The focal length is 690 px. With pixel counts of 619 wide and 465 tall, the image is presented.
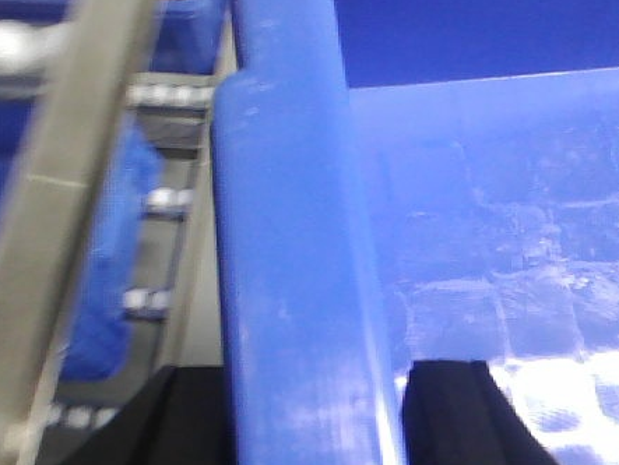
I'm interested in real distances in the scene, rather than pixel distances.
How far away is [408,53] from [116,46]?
0.203m

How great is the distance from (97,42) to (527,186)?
0.866ft

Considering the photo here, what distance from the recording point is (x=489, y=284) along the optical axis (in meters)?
0.278

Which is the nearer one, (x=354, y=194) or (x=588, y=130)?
(x=354, y=194)

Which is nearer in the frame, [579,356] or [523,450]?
[523,450]

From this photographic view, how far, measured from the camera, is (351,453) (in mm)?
83

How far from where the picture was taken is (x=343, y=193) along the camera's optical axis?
10.2cm

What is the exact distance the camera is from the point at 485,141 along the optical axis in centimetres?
29.7

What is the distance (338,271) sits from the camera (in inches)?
3.75

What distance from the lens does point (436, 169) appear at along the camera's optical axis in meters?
0.292

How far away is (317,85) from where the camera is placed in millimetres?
111

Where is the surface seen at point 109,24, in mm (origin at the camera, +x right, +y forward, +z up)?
(-121, 415, 126)

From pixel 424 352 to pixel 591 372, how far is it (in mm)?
68

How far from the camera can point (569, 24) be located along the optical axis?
282mm

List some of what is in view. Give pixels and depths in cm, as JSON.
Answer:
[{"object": "steel rack", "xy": [62, 210], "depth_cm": 35.8}, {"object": "bin", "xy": [301, 224], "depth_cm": 9.9}]

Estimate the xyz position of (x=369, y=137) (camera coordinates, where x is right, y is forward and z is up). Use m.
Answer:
(0.026, 0.296, 0.041)

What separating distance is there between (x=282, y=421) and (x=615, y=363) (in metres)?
0.223
